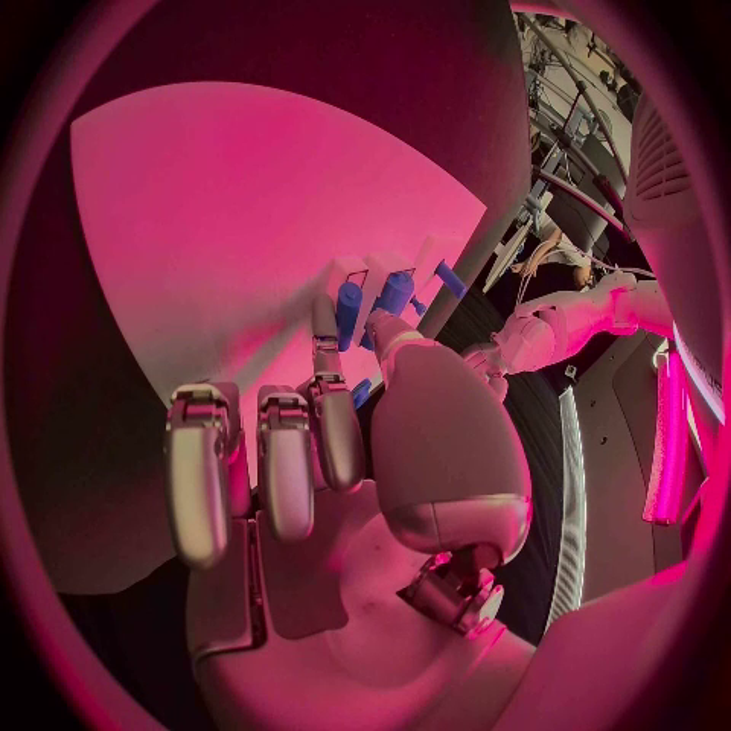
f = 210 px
- what is distance of the spot at (436, 143) to the camera
No need to be exact.
- 104 mm
- How far into the scene is the spot at (183, 344), counting from the camera? No need to be exact.
- 76 mm
- Tell me how far it is between the spot at (183, 344) and the spot at (436, 143). No need to be exact.
- 180 mm
- From this vantage point, how far off is the spot at (267, 344)? No need to be exact.
- 123 mm
